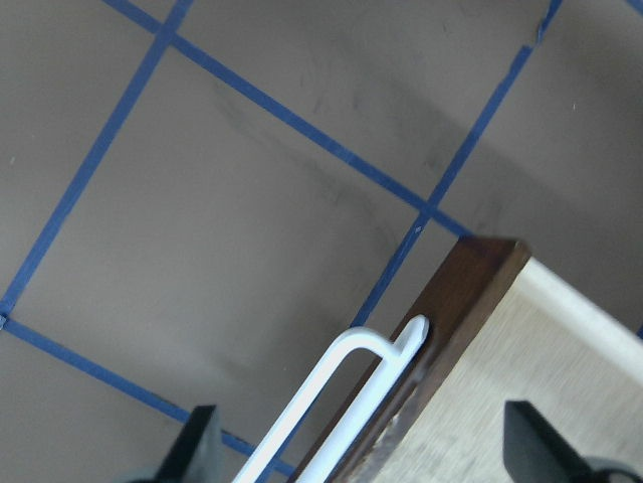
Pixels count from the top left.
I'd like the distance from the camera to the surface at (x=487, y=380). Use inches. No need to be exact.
11 in

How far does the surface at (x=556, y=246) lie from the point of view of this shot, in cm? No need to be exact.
40 cm

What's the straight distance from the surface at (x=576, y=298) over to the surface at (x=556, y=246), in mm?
183 mm

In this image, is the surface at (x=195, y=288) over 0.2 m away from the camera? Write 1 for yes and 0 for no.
1

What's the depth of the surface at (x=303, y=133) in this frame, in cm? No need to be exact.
36 cm

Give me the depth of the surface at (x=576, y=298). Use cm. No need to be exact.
24 cm

